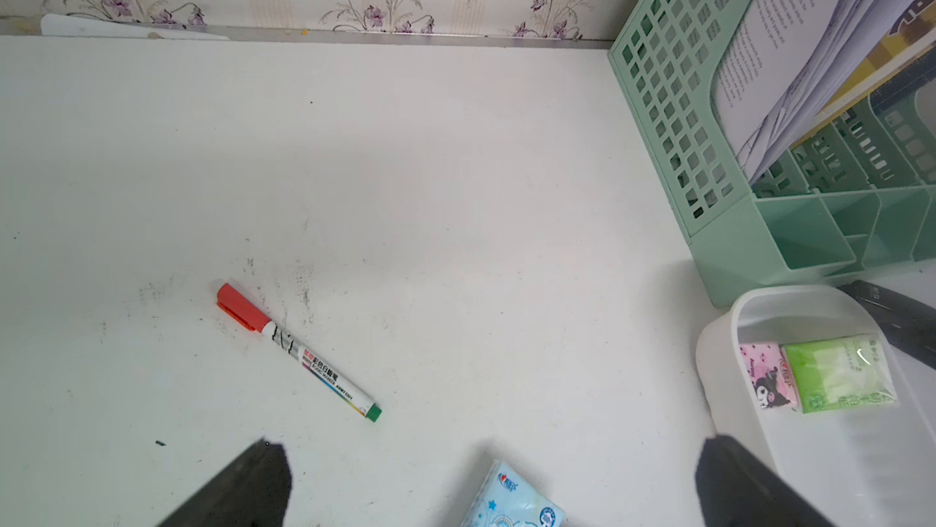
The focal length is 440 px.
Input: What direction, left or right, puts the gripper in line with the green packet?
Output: Right.
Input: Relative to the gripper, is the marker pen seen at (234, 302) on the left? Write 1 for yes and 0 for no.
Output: 1
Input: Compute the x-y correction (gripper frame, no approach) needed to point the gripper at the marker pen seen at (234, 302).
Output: Left 18.7 cm / down 10.7 cm.
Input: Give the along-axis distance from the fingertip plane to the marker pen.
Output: 18.9 cm.
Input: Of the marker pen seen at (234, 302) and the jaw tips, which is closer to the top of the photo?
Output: The marker pen seen at (234, 302).
